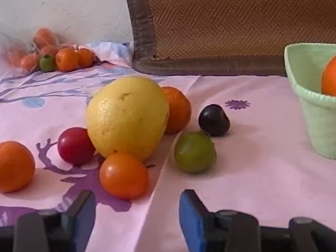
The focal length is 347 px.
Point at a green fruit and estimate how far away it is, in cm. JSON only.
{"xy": [194, 151], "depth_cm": 22.7}
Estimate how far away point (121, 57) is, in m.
0.54
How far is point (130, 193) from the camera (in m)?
0.21
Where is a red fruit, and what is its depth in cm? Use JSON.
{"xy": [76, 145], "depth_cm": 25.6}
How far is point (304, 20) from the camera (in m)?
0.45
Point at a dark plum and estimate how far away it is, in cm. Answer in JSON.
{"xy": [214, 120], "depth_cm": 27.5}
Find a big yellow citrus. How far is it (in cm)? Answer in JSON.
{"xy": [127, 117], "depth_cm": 22.4}
